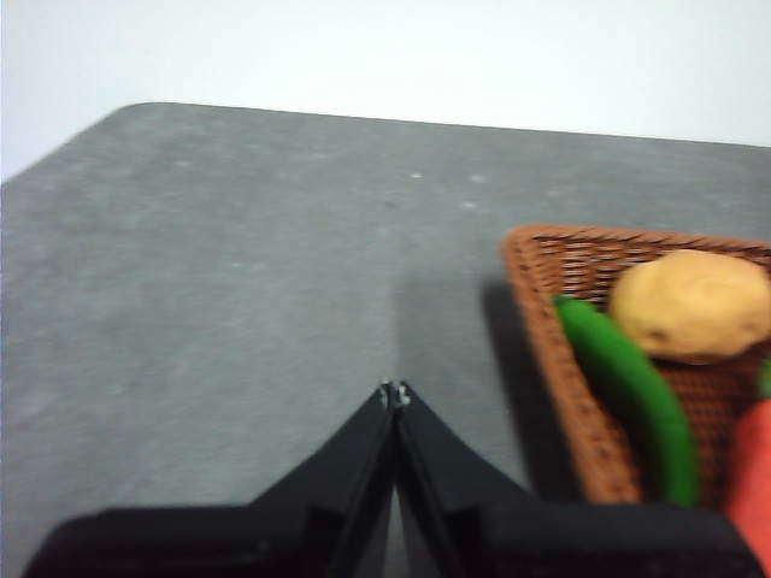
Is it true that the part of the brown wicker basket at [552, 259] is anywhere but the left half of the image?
Yes.

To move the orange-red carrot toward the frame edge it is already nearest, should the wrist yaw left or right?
Left.

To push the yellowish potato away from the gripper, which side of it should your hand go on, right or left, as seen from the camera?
Left.

